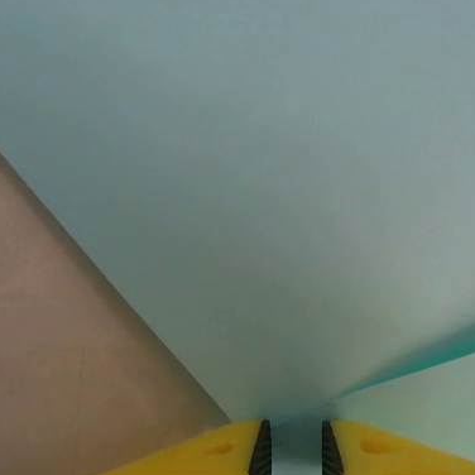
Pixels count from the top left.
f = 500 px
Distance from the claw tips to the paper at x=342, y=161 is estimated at 0.056 metres.
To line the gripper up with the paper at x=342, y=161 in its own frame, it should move 0.009 metres to the right and 0.046 metres up.
